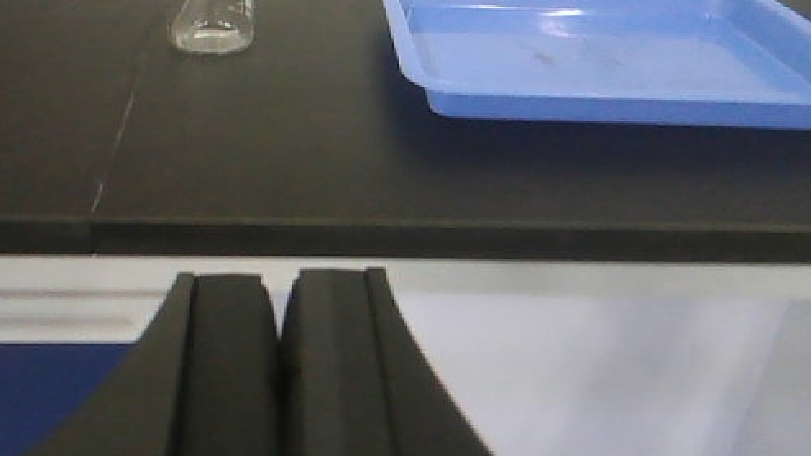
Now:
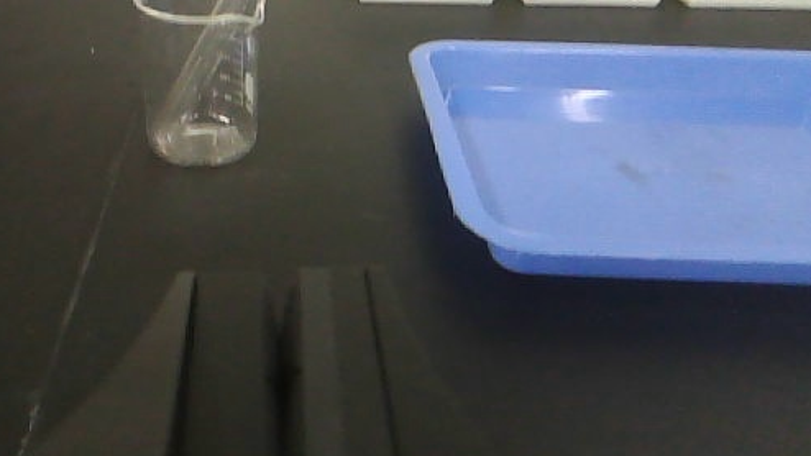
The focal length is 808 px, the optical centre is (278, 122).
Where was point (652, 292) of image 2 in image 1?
[545, 128]
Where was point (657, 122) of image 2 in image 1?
[573, 29]
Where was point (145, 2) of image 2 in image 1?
out of view
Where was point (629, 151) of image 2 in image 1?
[547, 47]
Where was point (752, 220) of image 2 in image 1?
[631, 88]
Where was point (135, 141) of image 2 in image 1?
[158, 39]
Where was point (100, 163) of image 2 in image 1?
[132, 54]
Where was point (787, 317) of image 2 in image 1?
[641, 141]
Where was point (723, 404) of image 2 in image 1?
[582, 185]
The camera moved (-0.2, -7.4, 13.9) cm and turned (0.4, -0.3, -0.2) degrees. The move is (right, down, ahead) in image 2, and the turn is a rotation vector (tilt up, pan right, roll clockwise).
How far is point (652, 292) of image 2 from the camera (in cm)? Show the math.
In image 1: (545, 128)
Lens distortion: small
With the camera's turn undone = (545, 128) rotated by (-0.4, 0.3, 0.2) degrees = (550, 135)
Parallax in y = 135 - 292 = -157 px
Pixels from centre = 135 - 122 = 13 px
Depth = (focal length * move down - pixels from centre * move ahead) / parallax = (808 * (-7.4) - 13 * 13.9) / (-157) = (-5979.2 - 180.7) / (-157) = -6159.9 / (-157) = 39.2 cm
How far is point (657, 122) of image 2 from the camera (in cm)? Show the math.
In image 1: (573, 29)
Lens distortion: small
With the camera's turn undone = (573, 29) rotated by (-0.4, 0.3, 0.2) degrees = (578, 36)
Parallax in y = 36 - 122 = -86 px
Pixels from centre = 36 - 122 = -86 px
Depth = (focal length * move down - pixels from centre * move ahead) / parallax = (808 * (-7.4) - (-86) * 13.9) / (-86) = (-5979.2 - (-1195.4)) / (-86) = -4783.8 / (-86) = 55.6 cm
